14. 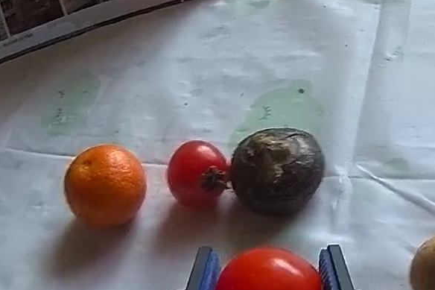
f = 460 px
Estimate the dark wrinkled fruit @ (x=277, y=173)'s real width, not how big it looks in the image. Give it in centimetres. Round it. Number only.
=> 4
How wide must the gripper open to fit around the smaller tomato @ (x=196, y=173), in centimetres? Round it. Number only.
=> 3
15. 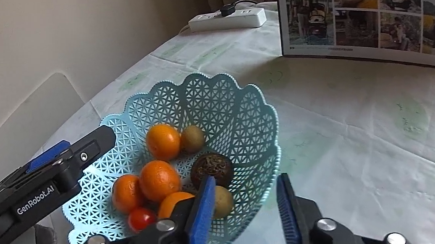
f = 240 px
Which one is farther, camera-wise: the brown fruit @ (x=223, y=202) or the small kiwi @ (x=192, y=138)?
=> small kiwi
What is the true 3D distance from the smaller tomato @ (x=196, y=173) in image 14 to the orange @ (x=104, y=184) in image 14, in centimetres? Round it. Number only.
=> 4
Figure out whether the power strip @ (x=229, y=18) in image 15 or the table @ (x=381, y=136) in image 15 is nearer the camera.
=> table
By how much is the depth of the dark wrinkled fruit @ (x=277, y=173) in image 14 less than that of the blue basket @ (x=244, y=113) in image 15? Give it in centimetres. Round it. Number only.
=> 5
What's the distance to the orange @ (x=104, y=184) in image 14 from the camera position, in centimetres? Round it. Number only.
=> 19
